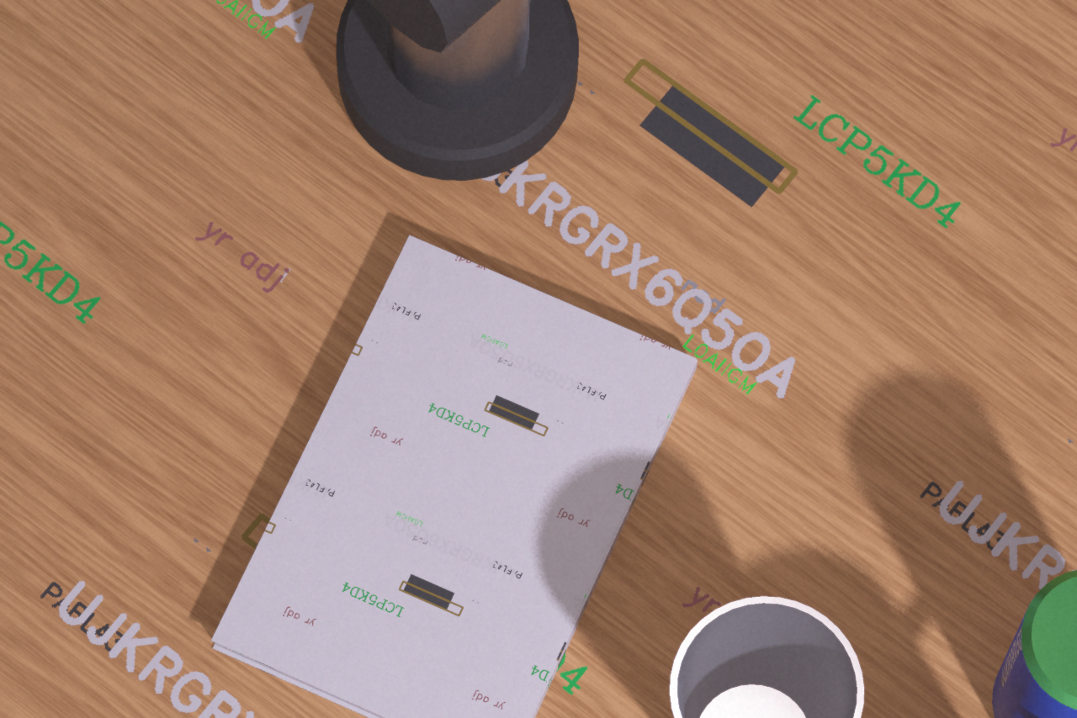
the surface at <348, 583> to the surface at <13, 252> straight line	0.23 m.
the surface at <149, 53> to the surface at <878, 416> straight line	0.40 m.
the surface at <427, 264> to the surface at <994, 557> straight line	0.30 m.
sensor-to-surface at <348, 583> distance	2.09 m.
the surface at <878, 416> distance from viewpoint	2.14 m.
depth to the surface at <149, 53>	2.19 m.
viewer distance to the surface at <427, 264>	2.14 m.
